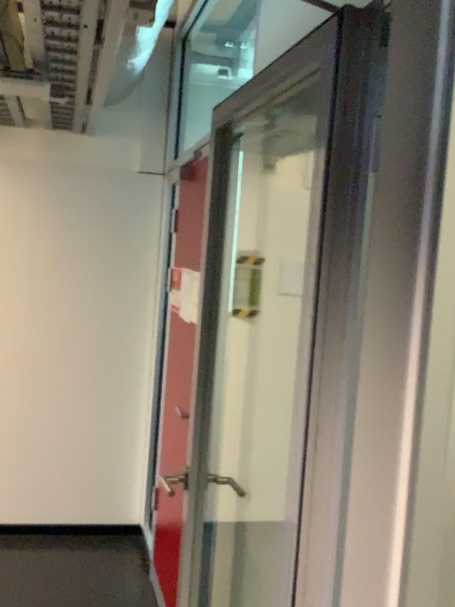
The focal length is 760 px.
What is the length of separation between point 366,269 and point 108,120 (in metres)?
3.42

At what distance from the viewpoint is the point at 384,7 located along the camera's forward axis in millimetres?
1247

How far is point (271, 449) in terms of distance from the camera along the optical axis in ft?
6.44

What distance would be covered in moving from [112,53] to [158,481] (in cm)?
222

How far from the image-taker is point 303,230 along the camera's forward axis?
1.99m

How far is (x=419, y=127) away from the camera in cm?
117

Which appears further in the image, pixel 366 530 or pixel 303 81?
pixel 303 81

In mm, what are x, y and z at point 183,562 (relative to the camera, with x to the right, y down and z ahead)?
(-137, 797, 2340)

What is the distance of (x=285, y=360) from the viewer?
6.56ft

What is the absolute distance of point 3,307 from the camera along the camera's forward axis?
4.24 meters

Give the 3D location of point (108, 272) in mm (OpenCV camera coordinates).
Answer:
(-682, -178, 4354)

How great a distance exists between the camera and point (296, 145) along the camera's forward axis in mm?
2091

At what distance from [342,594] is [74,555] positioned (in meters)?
3.14

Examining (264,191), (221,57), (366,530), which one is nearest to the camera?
(366,530)

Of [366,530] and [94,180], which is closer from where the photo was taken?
[366,530]

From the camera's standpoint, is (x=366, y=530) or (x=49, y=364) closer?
(x=366, y=530)

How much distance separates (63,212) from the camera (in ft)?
14.0

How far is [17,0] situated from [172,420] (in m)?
2.38

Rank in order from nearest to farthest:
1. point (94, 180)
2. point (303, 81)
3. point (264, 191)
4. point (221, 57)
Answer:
1. point (303, 81)
2. point (264, 191)
3. point (221, 57)
4. point (94, 180)

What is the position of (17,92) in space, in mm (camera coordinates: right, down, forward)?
(-872, -876, 3120)

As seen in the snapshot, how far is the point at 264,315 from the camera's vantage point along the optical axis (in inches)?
82.5

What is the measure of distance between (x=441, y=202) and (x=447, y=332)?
20 cm

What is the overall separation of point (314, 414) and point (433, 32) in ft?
2.07
